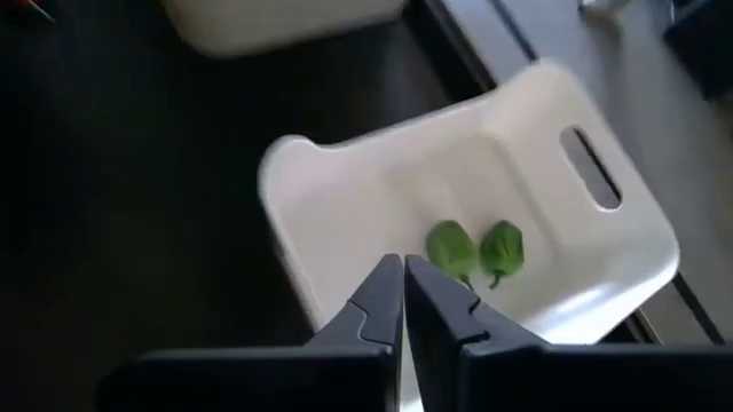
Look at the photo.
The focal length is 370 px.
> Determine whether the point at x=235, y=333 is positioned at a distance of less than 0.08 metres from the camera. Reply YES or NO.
NO
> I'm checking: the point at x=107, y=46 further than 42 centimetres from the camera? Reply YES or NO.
NO
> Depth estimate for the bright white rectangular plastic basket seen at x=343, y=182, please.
Approximately 22.9 centimetres.
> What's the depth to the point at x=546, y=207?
26.1 centimetres from the camera.
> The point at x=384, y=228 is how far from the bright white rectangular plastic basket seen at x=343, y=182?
Estimated: 3.8 centimetres.
